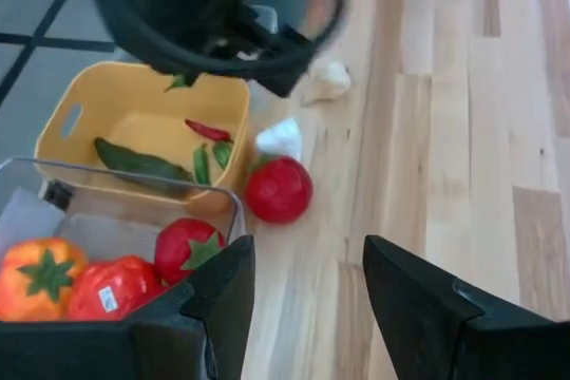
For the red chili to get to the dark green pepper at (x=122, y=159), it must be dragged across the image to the left.
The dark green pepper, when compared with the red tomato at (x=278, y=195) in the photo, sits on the left.
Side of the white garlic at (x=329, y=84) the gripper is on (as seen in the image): left
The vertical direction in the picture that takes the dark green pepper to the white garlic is up.
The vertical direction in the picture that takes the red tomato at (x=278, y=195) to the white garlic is up.
